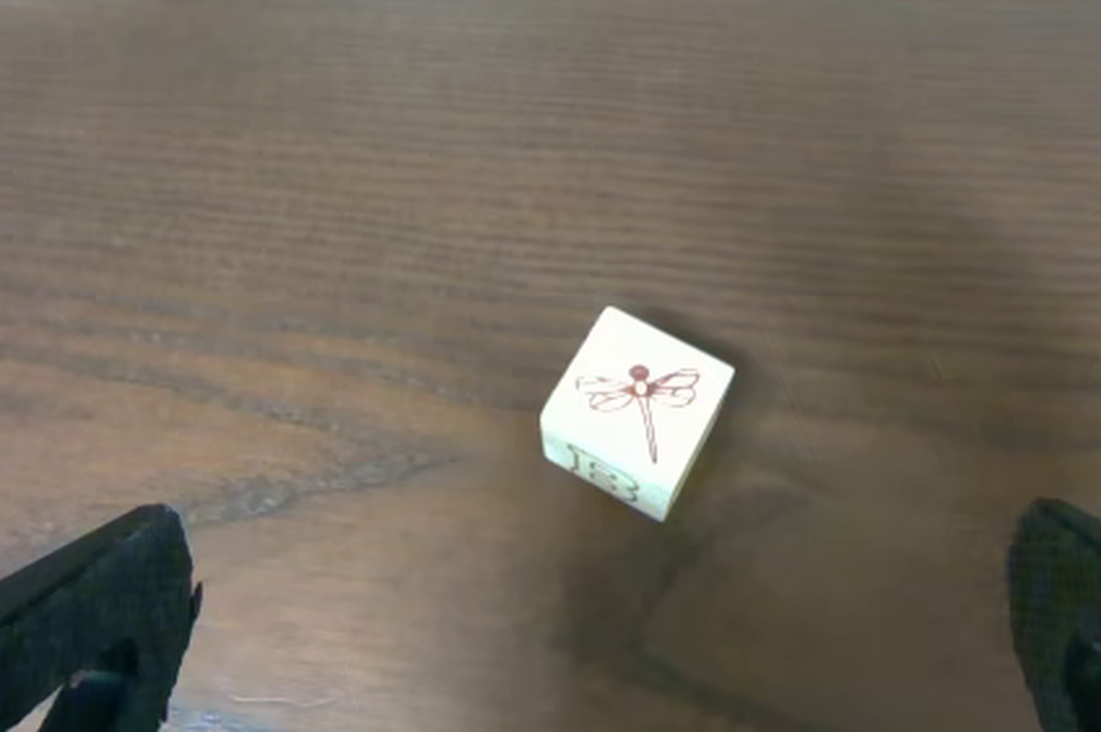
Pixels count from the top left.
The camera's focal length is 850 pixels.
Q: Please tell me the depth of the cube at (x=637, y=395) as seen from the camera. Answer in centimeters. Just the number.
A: 17.2
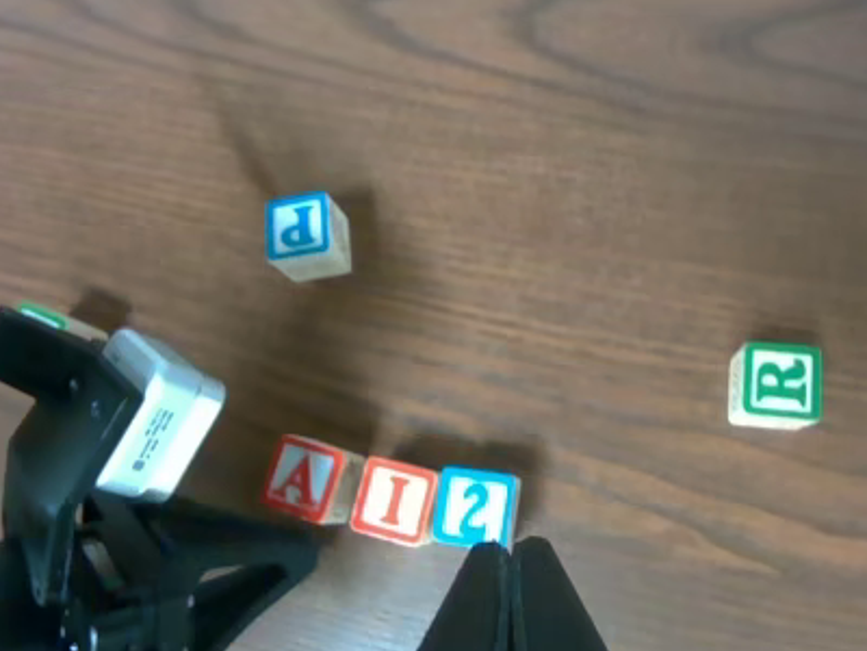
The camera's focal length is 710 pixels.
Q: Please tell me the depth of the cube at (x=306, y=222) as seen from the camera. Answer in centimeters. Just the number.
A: 31.5
